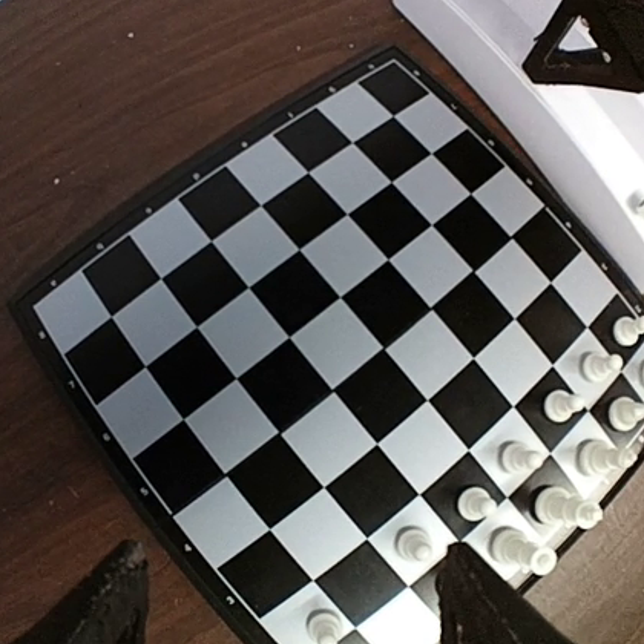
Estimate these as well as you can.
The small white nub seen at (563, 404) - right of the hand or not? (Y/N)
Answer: Y
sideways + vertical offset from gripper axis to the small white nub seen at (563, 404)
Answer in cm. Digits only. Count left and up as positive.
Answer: (-13.3, -5.3)
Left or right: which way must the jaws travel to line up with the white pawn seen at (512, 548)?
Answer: right
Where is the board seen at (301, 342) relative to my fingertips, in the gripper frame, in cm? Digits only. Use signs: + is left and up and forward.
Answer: (-0.3, -3.1, 15.1)
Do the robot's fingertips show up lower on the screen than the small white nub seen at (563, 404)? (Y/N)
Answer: Y
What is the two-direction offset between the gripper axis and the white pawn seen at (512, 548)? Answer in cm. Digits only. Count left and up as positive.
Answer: (-10.2, -10.2)
